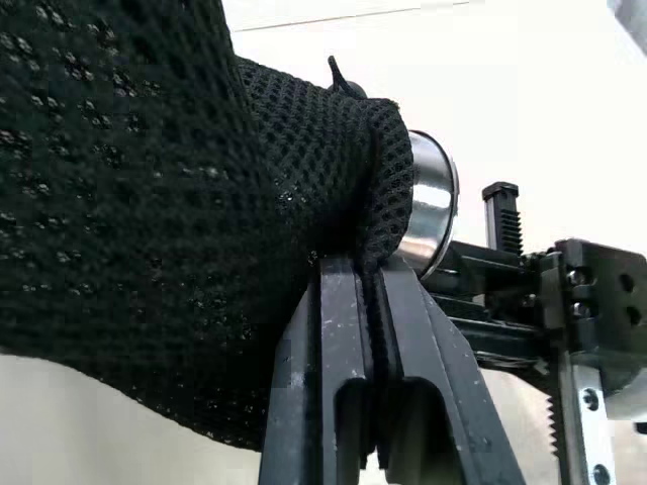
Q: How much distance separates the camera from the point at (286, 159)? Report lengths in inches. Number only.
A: 3.4
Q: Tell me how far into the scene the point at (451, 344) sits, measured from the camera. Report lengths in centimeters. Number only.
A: 6.4
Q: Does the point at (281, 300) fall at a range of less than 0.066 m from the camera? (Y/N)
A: N.
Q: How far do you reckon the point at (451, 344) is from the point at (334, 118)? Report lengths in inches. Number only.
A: 2.5
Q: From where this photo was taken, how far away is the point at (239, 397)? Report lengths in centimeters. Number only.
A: 8.0
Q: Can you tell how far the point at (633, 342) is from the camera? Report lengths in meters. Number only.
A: 0.119
